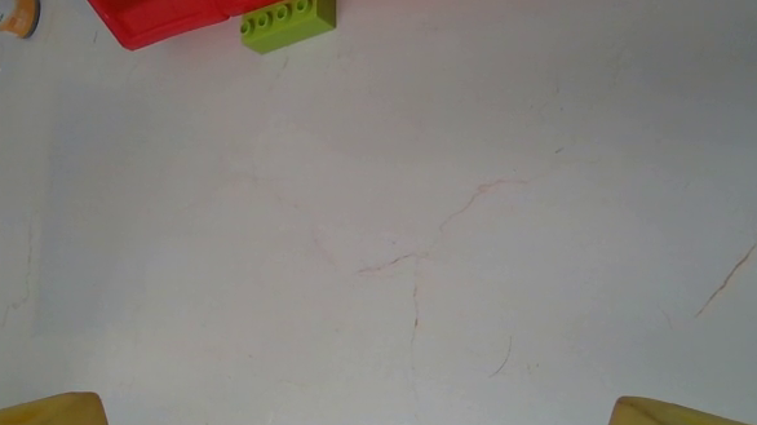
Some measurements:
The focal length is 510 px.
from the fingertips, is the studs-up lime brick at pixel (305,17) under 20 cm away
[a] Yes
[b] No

[b]

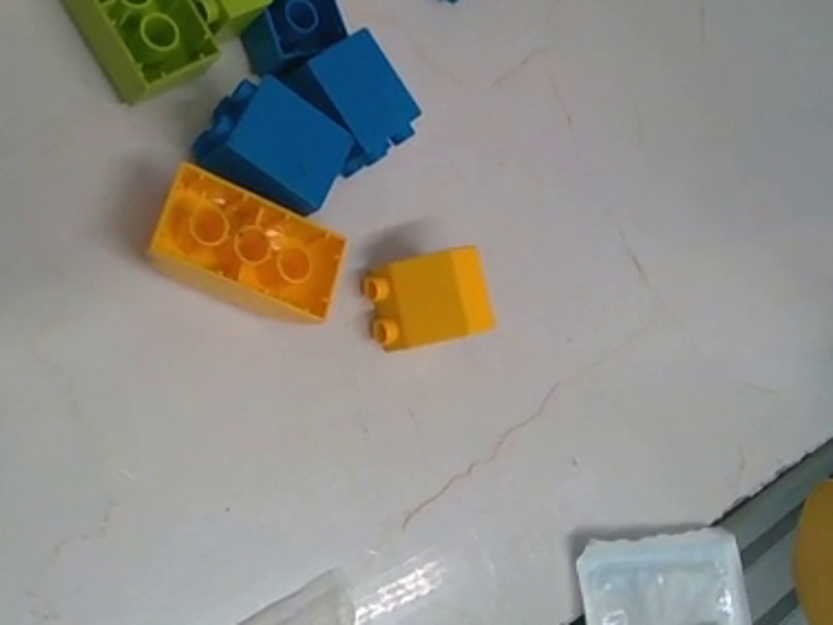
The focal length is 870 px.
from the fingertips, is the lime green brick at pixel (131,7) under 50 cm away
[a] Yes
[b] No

[a]

